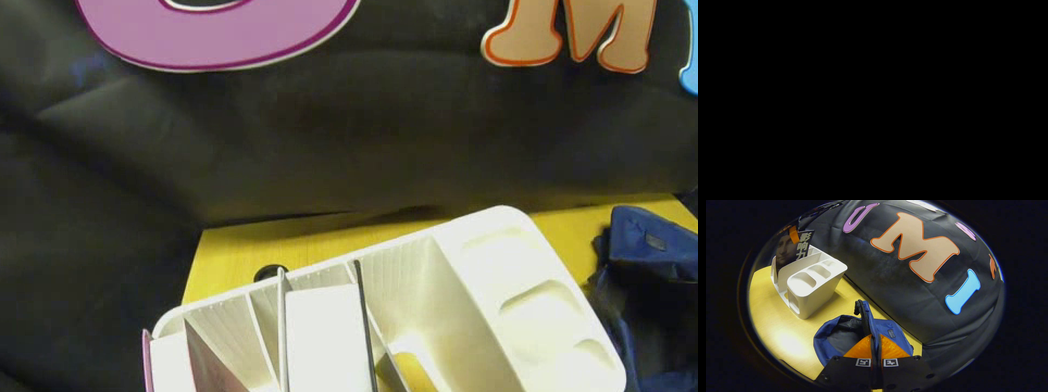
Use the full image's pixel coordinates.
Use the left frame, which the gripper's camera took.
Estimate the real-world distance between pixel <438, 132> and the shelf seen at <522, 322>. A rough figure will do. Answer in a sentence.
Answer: Measured in 3D, the distance from pixel <438, 132> to the shelf seen at <522, 322> is 26 centimeters.
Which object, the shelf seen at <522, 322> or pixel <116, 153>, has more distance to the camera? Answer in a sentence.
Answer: When the shelf seen at <522, 322> and pixel <116, 153> are compared by camera distance, the farther is pixel <116, 153>.
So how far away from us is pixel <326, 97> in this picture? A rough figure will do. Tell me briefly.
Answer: The depth of pixel <326, 97> is 35 centimeters.
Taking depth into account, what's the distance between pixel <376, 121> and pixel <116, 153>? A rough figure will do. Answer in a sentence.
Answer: In the real scene, pixel <376, 121> and pixel <116, 153> are separated by 31 centimeters, point to point.
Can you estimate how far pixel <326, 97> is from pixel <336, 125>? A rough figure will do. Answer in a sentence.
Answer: A straight line from pixel <336, 125> to pixel <326, 97> would be 4 centimeters long.
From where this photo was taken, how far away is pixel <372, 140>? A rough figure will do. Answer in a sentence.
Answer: Relative to the camera, pixel <372, 140> sits at a depth of 40 centimeters.
